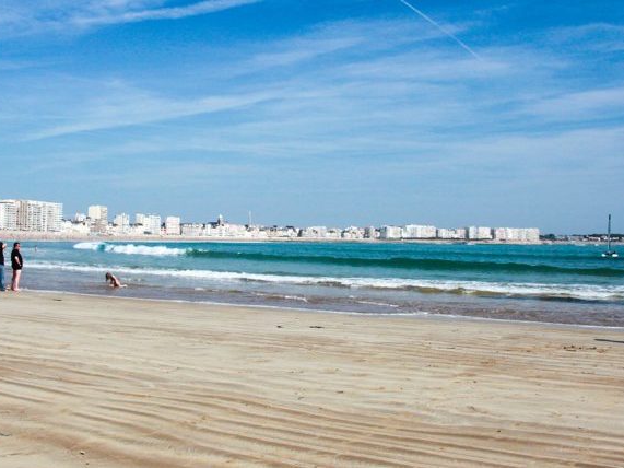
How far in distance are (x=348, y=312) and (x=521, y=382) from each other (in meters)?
10.1

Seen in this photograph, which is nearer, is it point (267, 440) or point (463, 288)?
point (267, 440)

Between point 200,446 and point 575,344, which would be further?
point 575,344

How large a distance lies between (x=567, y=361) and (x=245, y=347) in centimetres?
386

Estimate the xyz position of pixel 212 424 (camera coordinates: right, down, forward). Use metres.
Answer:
(-0.65, 1.24, 4.65)

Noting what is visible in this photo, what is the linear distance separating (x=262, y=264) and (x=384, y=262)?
33.0ft

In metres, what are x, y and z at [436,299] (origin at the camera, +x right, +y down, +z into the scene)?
(3.77, 2.00, 22.48)

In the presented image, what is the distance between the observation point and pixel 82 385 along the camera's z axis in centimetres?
569

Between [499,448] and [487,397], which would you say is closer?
[499,448]

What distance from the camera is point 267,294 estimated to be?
22.6 m

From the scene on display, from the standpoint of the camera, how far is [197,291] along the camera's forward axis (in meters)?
23.3

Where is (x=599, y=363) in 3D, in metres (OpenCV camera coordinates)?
(3.36, 1.53, 8.81)

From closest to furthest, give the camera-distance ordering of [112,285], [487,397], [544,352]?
[487,397], [544,352], [112,285]

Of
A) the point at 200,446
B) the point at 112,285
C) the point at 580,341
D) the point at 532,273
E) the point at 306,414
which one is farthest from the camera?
the point at 532,273

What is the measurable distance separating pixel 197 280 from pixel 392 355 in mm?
22071

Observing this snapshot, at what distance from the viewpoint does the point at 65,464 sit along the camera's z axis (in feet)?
12.0

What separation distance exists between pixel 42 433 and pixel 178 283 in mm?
23174

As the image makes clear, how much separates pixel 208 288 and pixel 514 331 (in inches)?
556

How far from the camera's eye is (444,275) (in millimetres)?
40663

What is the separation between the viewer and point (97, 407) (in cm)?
494

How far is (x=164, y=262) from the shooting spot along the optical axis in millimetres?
50647

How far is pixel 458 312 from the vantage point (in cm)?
1826

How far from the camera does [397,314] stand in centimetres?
1681
